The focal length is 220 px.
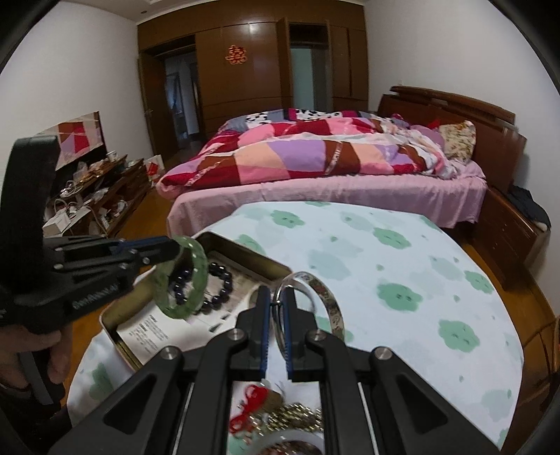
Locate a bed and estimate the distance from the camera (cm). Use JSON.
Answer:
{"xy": [333, 158], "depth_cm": 88.5}

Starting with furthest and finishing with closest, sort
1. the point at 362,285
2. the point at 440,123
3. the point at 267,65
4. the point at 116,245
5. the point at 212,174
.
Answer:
the point at 267,65, the point at 440,123, the point at 212,174, the point at 362,285, the point at 116,245

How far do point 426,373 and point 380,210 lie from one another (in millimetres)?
315

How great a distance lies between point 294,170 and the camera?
87.5cm

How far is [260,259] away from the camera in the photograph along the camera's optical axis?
0.869 ft

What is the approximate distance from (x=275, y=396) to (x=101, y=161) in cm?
213.7

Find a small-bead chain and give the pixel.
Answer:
[298,417]

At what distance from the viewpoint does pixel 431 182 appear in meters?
0.89

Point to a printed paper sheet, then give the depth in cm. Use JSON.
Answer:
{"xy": [158, 326], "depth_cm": 22.0}

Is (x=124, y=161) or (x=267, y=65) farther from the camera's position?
(x=267, y=65)

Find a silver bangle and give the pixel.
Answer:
[315,301]

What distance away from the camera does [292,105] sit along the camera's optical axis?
2.59m

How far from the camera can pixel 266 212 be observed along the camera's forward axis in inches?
16.09

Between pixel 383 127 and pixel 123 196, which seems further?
pixel 123 196

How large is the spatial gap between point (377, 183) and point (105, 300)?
3.353 ft

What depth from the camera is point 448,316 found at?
19.7cm

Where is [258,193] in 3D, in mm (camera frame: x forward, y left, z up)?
(854, 61, 184)

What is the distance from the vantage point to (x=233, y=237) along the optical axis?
357 mm

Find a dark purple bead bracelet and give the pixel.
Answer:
(210, 285)

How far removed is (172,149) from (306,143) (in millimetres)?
3398

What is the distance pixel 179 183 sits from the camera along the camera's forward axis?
2.844ft

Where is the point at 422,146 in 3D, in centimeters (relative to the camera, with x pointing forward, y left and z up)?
(100.2, -92.8, 57.4)
